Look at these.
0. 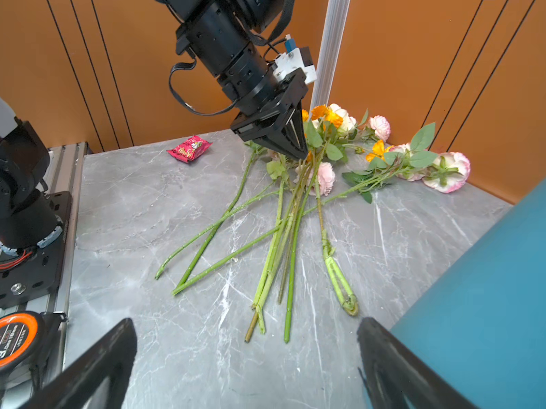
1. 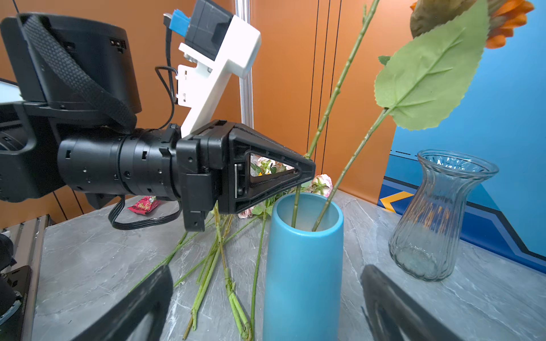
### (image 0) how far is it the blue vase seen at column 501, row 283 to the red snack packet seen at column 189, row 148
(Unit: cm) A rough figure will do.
Roughly 50 cm.

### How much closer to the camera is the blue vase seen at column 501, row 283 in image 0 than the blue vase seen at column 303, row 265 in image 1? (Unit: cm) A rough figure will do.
6 cm.

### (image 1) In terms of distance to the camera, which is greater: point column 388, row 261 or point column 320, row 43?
Point column 320, row 43.

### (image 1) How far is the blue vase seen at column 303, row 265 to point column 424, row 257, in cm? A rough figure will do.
Roughly 32 cm.

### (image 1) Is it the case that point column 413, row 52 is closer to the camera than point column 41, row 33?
No.

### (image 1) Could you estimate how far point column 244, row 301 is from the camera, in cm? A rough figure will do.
Roughly 33 cm.

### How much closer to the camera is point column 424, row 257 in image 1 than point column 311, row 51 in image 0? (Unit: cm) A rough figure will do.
38 cm.

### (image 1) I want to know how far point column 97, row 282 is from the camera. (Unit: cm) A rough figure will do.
Roughly 36 cm.

